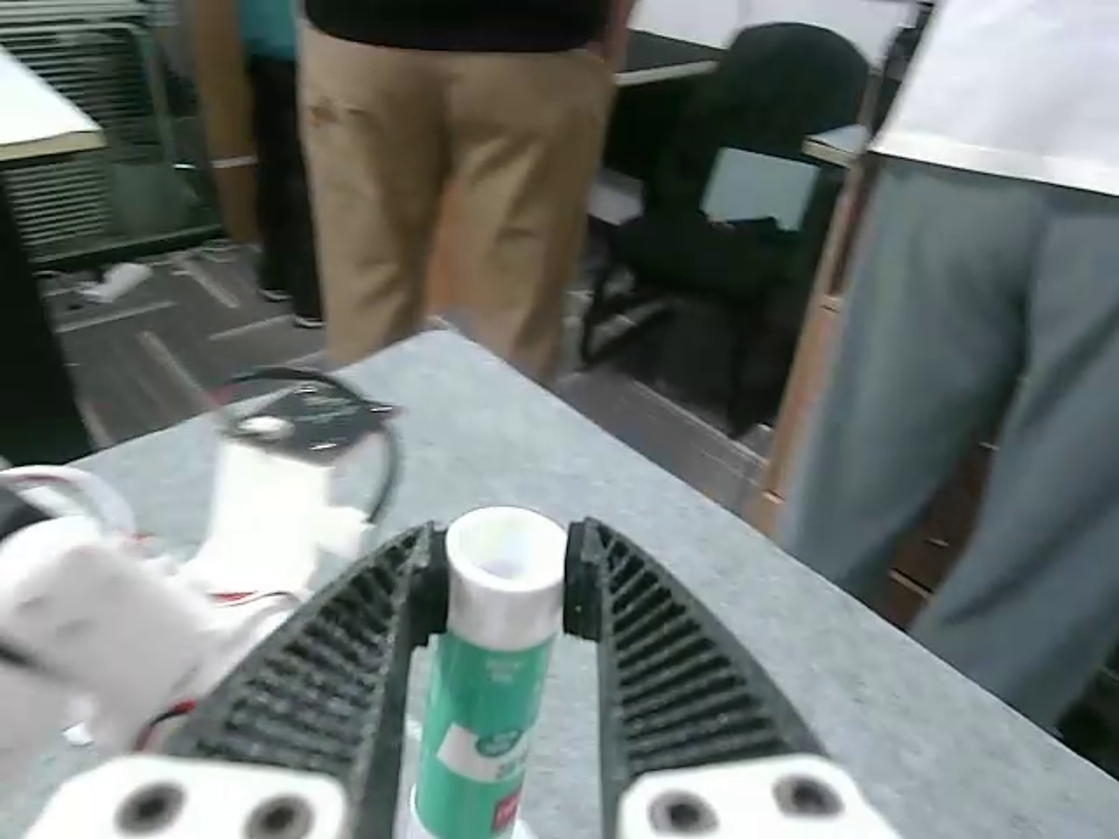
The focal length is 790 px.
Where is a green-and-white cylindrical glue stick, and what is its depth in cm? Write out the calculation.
Pixel: (490, 673)
Opposite edges: (431, 667), (544, 682)
Size in the image = √((544 - 431)² + (682 - 667)²) = 114 px
Physical size ≈ 2.0 cm
Distance = focal length · physical size / size in the image = 790 · 2.0 / 114 = 13.9 cm
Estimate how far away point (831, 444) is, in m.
0.784
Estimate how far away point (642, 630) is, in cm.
10.3
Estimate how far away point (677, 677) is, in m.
0.095
